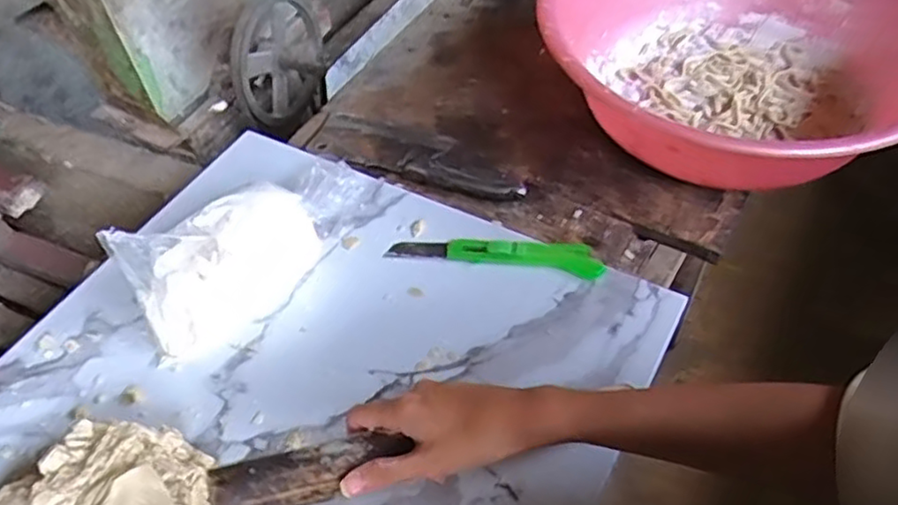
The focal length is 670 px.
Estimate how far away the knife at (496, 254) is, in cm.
61.7
